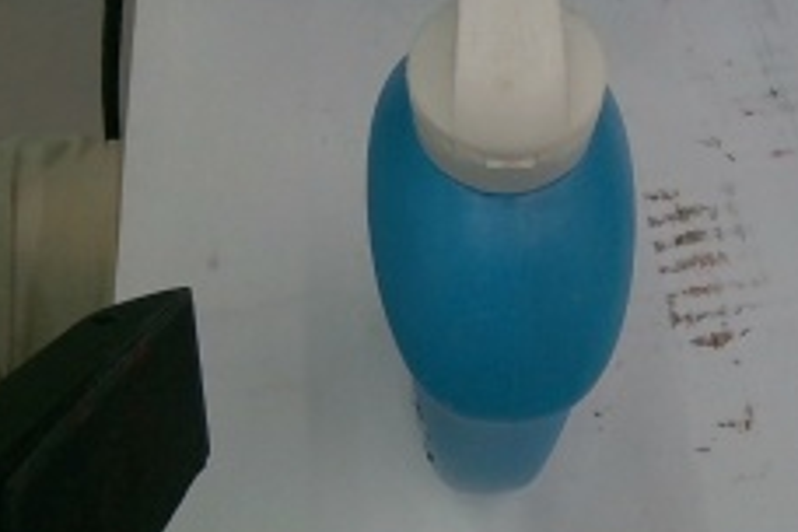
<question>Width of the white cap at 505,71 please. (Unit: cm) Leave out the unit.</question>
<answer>3.1</answer>
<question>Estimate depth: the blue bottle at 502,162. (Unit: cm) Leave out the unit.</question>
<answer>12.1</answer>
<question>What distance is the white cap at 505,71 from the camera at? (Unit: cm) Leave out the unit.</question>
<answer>11.5</answer>
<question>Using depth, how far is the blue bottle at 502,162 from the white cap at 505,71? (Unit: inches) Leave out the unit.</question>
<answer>0.6</answer>
